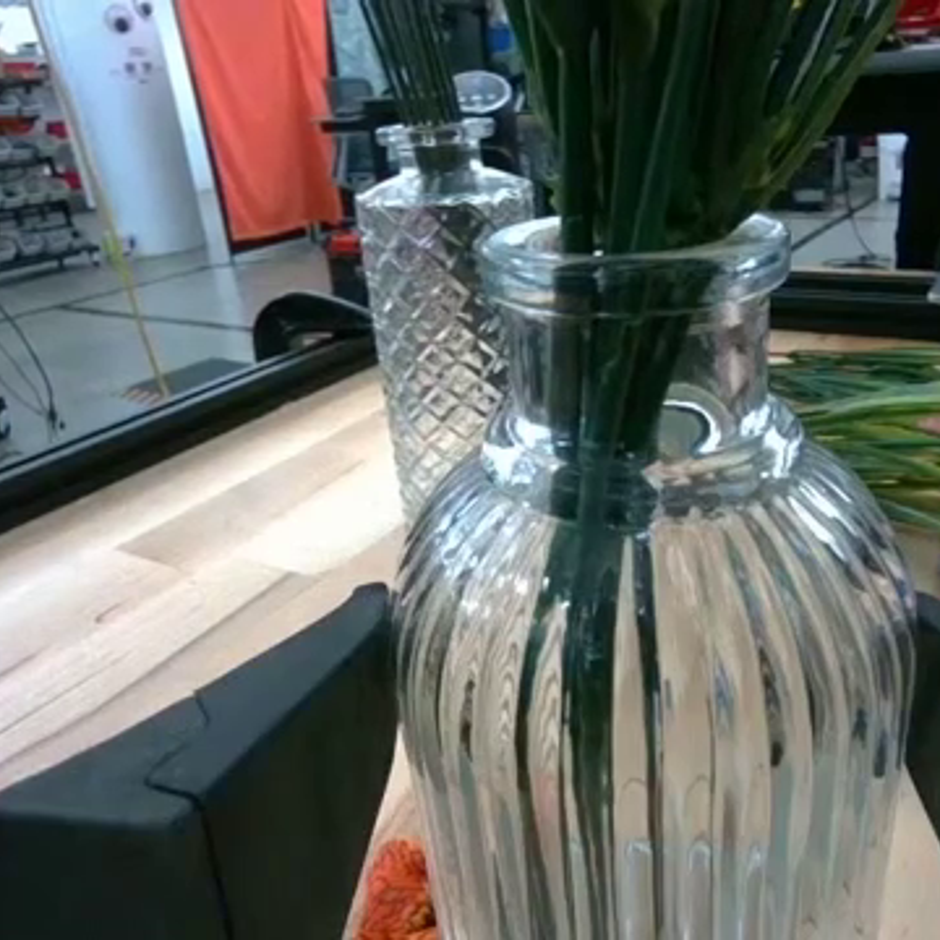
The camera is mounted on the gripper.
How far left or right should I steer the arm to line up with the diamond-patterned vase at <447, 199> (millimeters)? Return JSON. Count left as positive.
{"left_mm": 45}
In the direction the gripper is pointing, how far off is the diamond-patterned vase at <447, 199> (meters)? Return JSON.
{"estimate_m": 0.154}
